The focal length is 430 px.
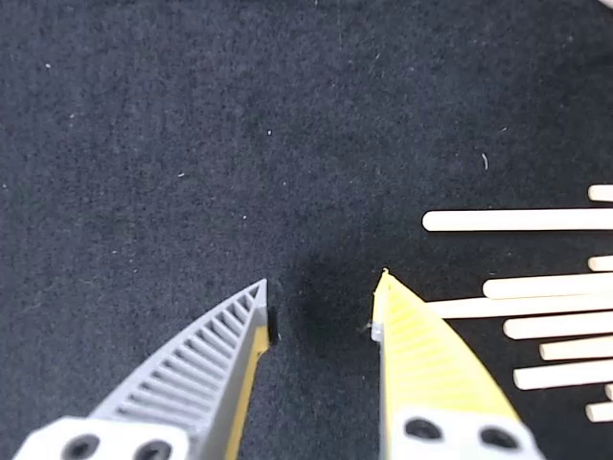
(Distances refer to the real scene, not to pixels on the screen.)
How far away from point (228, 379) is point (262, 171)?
0.067 metres

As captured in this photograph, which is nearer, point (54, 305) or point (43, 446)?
point (43, 446)

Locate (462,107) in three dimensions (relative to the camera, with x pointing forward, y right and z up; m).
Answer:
(0.129, 0.049, 0.034)

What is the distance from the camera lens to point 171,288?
137 mm

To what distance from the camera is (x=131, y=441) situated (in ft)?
0.228

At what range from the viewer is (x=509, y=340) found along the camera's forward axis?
0.414 ft

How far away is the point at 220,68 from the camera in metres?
0.137

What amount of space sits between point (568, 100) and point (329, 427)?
0.119 meters

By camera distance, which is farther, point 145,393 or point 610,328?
point 610,328

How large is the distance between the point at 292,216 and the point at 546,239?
0.242ft

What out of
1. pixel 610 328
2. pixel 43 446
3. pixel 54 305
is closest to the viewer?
pixel 43 446

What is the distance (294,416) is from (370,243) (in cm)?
5.7

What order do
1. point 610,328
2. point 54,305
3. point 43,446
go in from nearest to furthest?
1. point 43,446
2. point 610,328
3. point 54,305

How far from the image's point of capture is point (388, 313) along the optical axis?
109 mm

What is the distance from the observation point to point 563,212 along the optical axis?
122mm

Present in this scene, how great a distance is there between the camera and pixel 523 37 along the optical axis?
0.419 feet

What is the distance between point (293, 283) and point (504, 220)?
2.48 inches

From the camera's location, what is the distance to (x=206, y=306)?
135mm

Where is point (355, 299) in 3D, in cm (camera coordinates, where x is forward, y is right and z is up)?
(13.1, 1.8, -2.3)

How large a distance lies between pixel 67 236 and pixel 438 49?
12.9 cm

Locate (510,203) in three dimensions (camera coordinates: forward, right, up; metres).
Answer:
(0.127, 0.062, 0.006)

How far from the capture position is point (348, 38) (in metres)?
0.133

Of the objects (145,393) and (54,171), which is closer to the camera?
(145,393)
